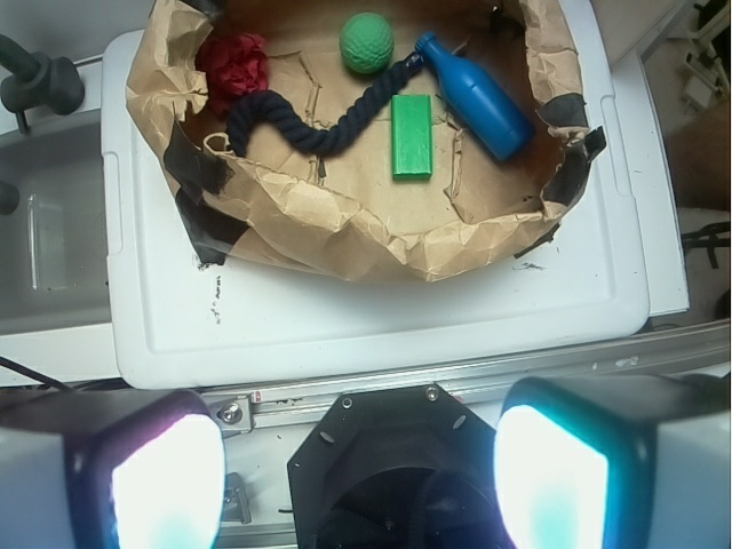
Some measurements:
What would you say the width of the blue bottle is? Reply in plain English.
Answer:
The blue bottle is approximately 3.1cm in width.
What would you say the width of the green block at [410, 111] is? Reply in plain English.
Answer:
The green block at [410, 111] is approximately 2.9cm in width.
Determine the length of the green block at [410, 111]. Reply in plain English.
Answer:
The object referred to as the green block at [410, 111] is roughly 6.4cm long.
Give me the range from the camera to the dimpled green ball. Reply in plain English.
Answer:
The depth of the dimpled green ball is 26.6cm.
